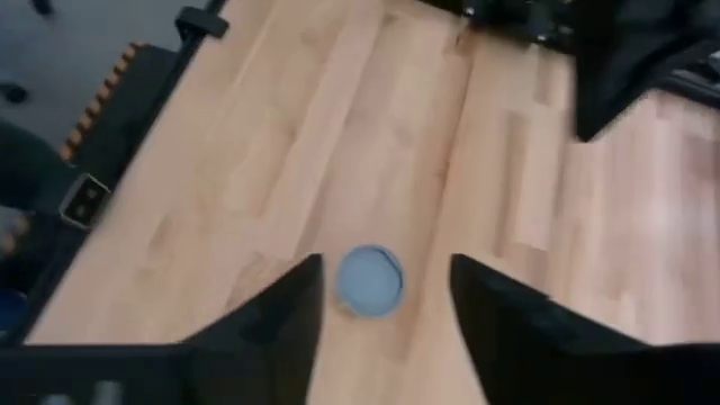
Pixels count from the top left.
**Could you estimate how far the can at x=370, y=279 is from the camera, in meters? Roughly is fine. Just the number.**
0.33

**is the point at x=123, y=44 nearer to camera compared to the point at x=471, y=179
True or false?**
false

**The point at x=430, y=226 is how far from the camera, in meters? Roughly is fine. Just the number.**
0.41

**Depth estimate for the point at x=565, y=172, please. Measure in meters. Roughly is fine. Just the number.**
0.47

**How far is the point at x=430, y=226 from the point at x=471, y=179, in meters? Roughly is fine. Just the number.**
0.08

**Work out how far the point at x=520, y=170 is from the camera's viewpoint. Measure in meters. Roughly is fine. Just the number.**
0.46

